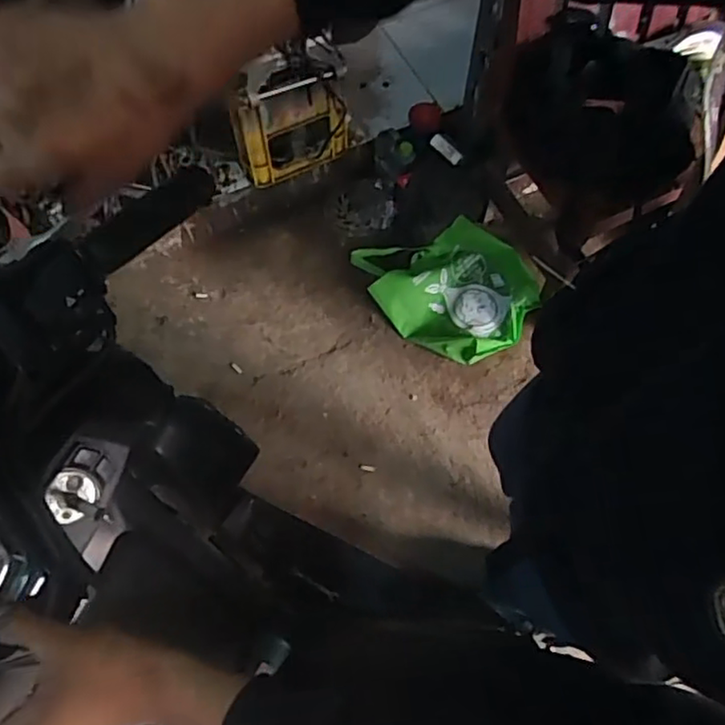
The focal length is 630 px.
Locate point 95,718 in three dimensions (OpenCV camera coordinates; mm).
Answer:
(-155, 207, 368)

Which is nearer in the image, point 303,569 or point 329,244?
point 303,569

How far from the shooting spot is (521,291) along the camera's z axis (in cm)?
156.6

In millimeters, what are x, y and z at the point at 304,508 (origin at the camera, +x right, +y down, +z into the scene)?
(-132, 329, 1432)

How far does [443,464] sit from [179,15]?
1254 mm

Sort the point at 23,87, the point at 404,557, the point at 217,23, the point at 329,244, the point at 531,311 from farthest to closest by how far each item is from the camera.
the point at 329,244
the point at 531,311
the point at 404,557
the point at 217,23
the point at 23,87

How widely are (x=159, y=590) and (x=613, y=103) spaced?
1.217 metres

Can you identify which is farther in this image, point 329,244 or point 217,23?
point 329,244

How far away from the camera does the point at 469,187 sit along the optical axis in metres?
1.673

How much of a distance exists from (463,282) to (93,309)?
127.5 centimetres

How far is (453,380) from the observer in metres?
1.552

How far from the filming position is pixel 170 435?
2.728 feet

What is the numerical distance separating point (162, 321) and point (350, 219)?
596 millimetres

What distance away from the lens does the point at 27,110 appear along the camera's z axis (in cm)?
29.9

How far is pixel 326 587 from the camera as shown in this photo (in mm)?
1078

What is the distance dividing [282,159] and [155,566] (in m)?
1.184

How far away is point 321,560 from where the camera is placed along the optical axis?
3.654ft

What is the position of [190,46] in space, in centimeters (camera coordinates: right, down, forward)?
(-8.8, -16.1, 32.2)

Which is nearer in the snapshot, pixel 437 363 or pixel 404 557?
pixel 404 557

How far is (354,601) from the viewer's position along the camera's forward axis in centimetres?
106.6

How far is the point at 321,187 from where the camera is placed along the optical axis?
178.1 cm

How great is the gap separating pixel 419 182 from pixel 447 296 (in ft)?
1.001

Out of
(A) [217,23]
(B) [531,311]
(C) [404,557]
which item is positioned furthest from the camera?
(B) [531,311]
